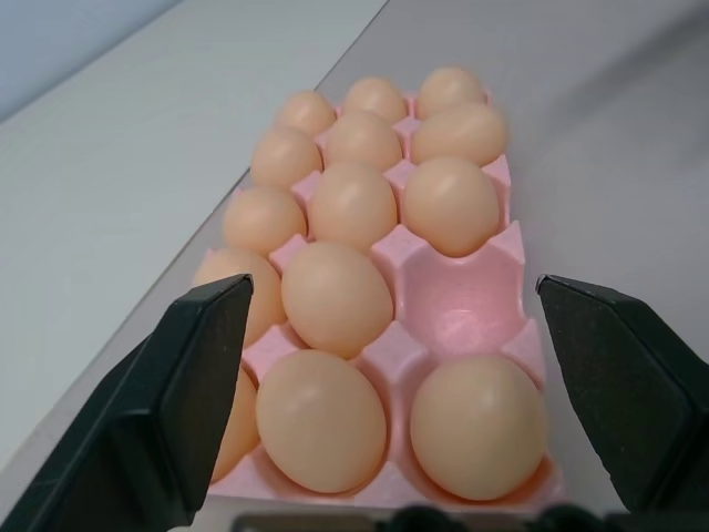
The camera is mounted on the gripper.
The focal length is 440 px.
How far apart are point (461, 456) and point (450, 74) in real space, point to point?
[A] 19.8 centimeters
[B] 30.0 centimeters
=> [A]
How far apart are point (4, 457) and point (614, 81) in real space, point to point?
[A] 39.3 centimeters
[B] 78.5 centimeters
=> [A]
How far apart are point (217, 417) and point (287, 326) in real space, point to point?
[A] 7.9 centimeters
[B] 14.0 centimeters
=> [A]
